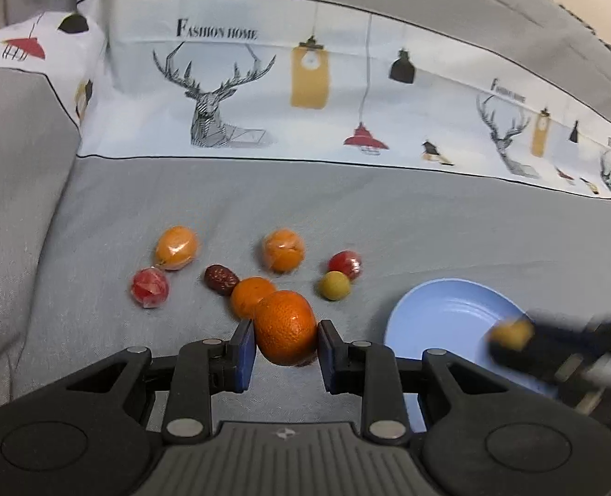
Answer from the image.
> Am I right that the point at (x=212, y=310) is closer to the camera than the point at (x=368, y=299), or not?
yes
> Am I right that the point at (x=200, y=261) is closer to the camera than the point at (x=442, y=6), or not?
yes
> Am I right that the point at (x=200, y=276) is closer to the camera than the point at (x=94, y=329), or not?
no
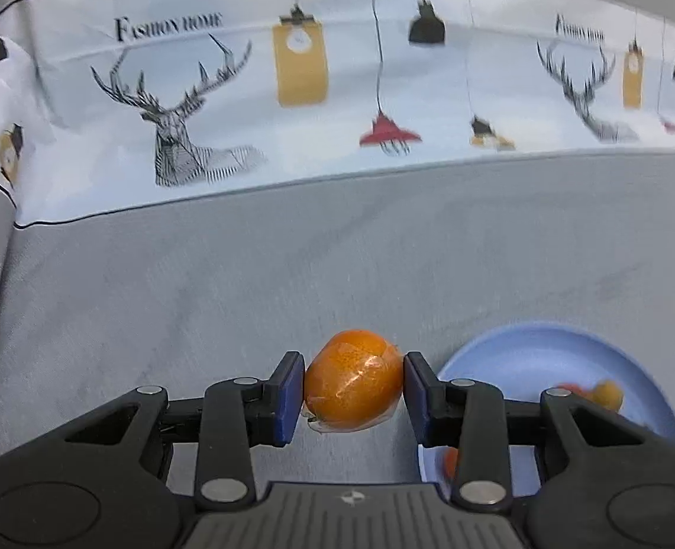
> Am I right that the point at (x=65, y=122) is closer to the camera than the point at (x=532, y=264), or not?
no
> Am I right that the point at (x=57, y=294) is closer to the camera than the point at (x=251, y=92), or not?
yes
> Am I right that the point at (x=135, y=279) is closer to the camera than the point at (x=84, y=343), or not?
no
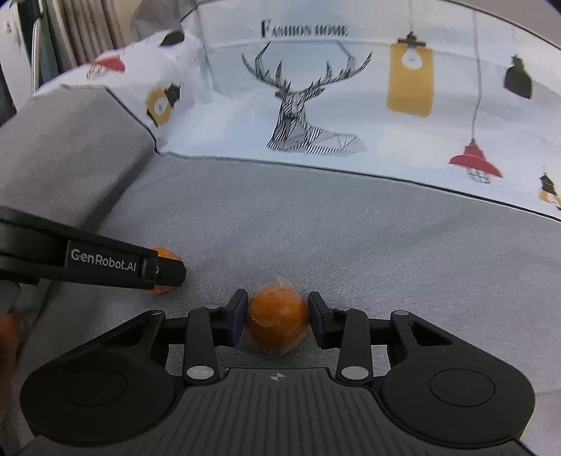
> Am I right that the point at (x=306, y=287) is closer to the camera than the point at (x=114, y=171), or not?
yes
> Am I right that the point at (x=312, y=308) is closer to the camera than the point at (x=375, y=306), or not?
yes
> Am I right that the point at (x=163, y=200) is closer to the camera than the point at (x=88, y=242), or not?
no
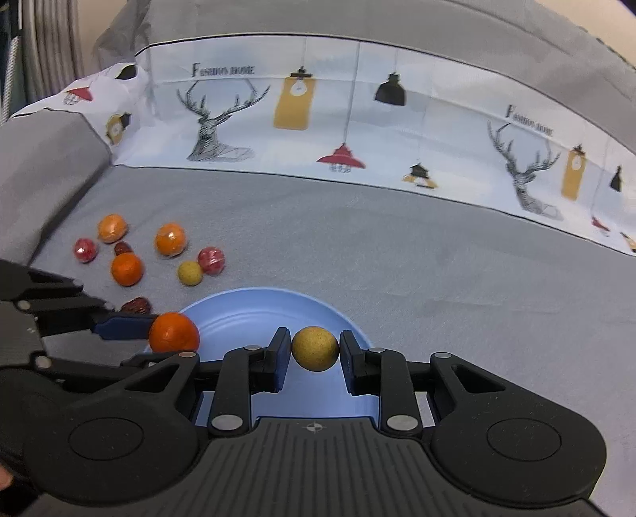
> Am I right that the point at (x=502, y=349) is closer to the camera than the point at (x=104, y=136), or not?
yes
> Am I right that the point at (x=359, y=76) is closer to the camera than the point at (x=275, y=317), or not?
no
